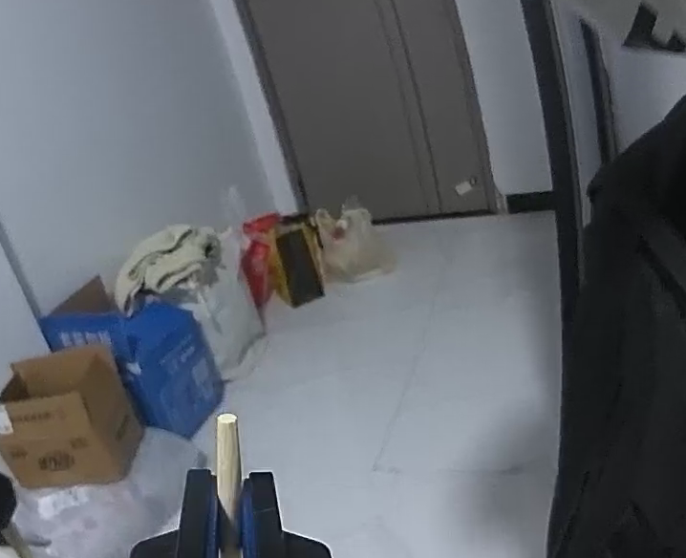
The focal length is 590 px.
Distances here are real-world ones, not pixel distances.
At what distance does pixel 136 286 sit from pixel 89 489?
0.528m

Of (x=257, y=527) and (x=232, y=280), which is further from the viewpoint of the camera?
(x=232, y=280)

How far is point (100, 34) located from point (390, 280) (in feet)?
3.949

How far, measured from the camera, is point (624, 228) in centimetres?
27.5

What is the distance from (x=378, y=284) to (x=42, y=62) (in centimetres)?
123.5

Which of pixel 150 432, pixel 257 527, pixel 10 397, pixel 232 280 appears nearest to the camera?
pixel 257 527

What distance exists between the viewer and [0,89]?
1191 millimetres

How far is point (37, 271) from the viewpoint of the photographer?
1276mm

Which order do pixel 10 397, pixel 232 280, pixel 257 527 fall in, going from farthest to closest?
pixel 232 280
pixel 10 397
pixel 257 527

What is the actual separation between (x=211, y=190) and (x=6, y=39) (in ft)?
3.187

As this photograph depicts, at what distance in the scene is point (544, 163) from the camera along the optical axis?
7.206 ft

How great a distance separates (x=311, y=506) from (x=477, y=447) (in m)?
0.355

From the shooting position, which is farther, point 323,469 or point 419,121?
point 419,121

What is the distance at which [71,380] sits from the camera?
1.108m

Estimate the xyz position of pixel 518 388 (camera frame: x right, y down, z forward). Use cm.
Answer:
(40.7, 23.9, 129.2)

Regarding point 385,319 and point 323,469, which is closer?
point 323,469

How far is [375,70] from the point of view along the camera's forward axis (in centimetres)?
223.2

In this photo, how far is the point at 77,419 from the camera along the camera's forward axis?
988 mm

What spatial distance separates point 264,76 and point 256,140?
0.280 meters

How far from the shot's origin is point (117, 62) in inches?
64.17

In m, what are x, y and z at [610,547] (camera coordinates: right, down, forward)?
(0.143, 0.130, 0.256)

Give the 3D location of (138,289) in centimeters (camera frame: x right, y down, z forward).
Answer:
(-49.7, 2.1, 137.3)

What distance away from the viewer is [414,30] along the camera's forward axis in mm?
2113
